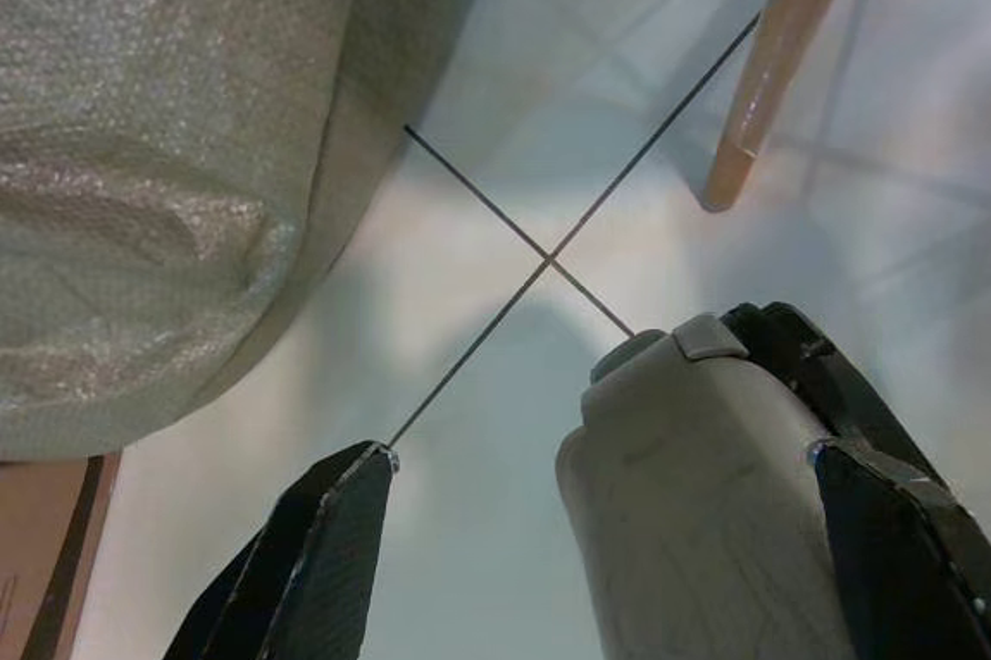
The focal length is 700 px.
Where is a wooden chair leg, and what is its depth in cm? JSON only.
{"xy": [790, 18], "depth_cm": 29.3}
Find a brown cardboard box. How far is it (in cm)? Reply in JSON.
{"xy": [52, 500], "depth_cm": 54.4}
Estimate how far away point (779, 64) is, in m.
0.323
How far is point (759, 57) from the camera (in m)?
0.326
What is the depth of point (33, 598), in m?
0.569
